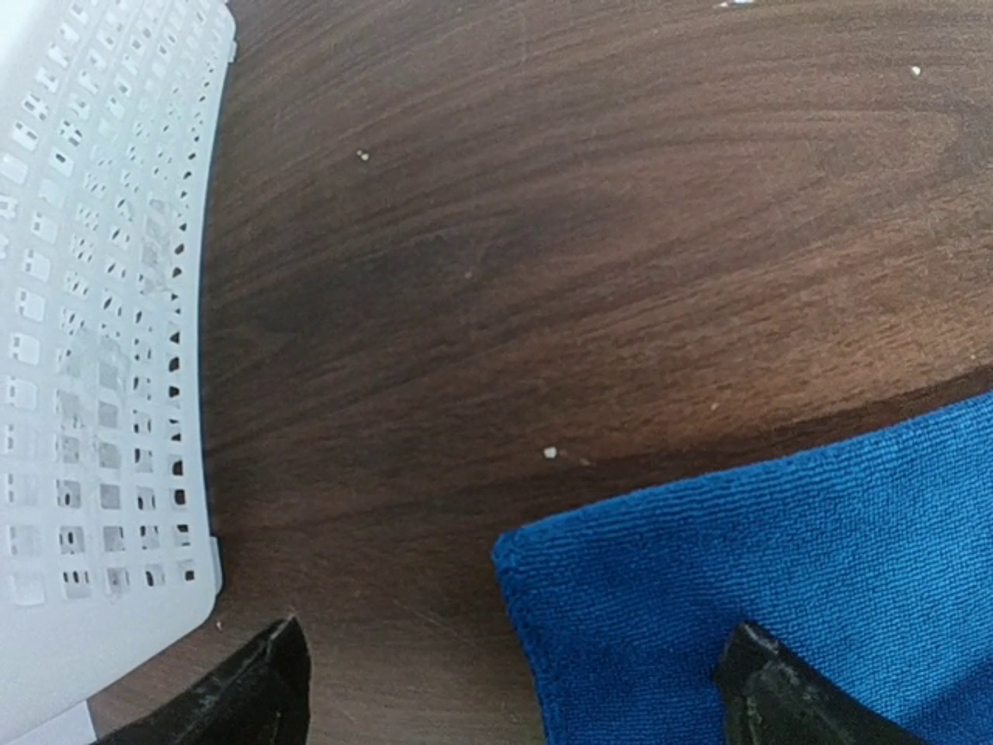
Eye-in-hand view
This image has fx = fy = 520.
Which way should I slide the crop box to centre the blue towel at pixel 854,544, right or left?
right
To centre the white perforated plastic basket at pixel 112,84 in the shot, which way should the camera pan, right or left?
left
